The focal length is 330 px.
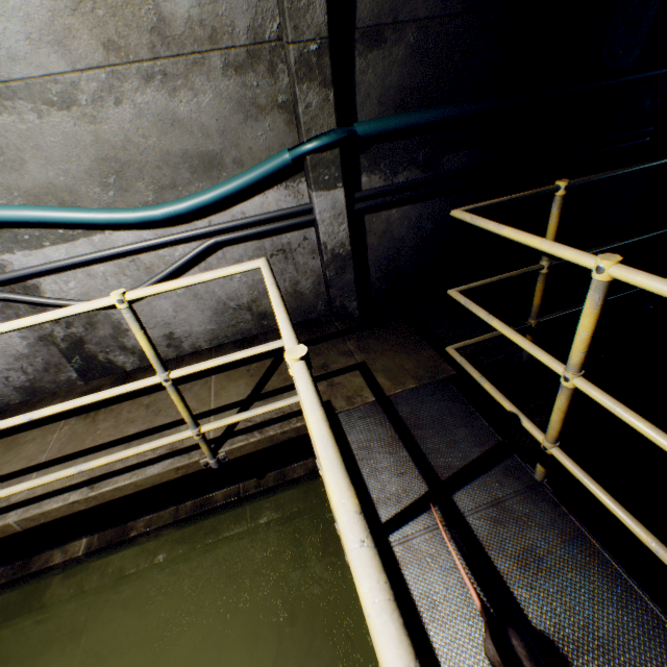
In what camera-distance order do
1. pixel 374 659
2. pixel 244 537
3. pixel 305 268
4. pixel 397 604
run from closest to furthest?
pixel 397 604
pixel 374 659
pixel 244 537
pixel 305 268

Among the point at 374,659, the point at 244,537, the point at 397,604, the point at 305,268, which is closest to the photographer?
the point at 397,604

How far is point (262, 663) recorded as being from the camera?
2105 mm

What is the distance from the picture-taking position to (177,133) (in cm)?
242

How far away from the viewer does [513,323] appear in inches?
117

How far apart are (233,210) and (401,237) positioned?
1.64 meters

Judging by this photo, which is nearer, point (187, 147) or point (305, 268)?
point (187, 147)

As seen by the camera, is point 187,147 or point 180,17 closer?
point 180,17

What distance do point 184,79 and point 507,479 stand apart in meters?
3.22

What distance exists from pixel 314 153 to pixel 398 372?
5.98 ft

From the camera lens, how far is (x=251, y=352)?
1933 millimetres

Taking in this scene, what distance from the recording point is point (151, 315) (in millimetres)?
3080

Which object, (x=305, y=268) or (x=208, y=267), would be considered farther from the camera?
(x=305, y=268)

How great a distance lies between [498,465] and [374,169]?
2525 mm

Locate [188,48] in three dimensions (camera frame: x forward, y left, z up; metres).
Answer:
(2.15, 0.94, 1.84)

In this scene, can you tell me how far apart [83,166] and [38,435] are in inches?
84.3

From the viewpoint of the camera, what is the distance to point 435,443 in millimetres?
2098

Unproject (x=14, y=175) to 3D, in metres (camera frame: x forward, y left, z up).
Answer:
(2.29, 2.19, 1.08)

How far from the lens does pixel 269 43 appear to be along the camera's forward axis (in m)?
2.26

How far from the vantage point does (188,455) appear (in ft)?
7.55

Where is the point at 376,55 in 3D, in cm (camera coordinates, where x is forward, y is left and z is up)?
(249, -32, 208)

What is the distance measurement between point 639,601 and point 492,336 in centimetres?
153

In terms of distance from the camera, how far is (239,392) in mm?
2768
